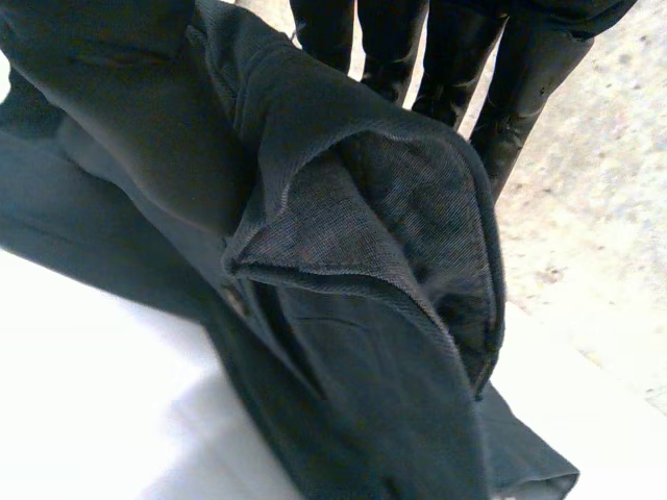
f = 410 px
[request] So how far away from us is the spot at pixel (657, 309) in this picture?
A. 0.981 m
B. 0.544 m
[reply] B.
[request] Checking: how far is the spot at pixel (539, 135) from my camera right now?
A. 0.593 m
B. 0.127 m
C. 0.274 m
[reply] A.
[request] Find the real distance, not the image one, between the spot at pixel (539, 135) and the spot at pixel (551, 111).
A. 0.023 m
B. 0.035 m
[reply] B.
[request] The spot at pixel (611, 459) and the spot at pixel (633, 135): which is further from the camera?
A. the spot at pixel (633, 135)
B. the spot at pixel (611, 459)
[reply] A.
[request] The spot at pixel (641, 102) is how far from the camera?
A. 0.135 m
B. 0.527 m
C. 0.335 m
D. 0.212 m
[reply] B.
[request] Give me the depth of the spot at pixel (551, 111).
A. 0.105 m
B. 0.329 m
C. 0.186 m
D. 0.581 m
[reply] D.
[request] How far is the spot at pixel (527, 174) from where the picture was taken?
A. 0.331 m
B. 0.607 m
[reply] B.
